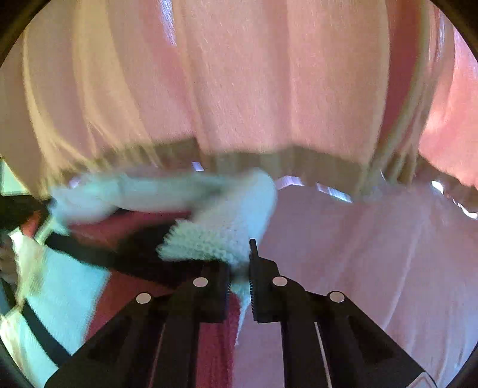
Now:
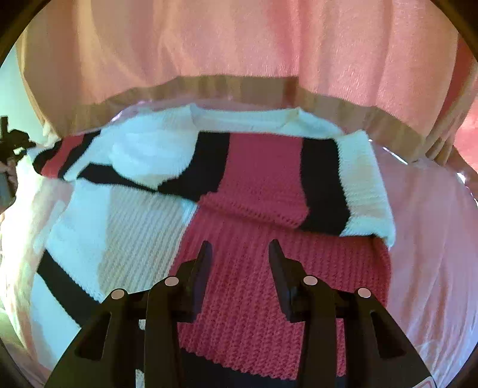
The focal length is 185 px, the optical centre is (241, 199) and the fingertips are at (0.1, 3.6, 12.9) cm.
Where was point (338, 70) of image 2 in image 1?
[225, 120]
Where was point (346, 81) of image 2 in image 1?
[241, 129]
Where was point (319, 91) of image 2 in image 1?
[213, 149]
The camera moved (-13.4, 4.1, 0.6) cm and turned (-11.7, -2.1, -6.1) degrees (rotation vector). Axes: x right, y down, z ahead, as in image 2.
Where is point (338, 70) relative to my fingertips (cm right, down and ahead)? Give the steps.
Same point in image 1: (225, 120)
Lens distortion: too large to triangulate
Estimated depth ≈ 18.6 cm
Right of the camera ≈ 13.7 cm
Down from the camera ≈ -18.3 cm
Offset = (right, down, depth) − fingertips = (13.7, -18.3, 18.6) − (0.1, 3.6, 12.9) = (13.6, -21.9, 5.7) cm
Would the fingertips close on that exact spot? no
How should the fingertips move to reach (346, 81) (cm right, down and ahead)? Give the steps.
Same point in image 1: (241, 129)
Lens distortion: too large to triangulate
Estimated depth ≈ 19.7 cm
Right of the camera ≈ 15.3 cm
Down from the camera ≈ -17.3 cm
Offset = (right, down, depth) − fingertips = (15.3, -17.3, 19.7) − (0.1, 3.6, 12.9) = (15.2, -20.9, 6.8) cm
Would the fingertips close on that exact spot? no
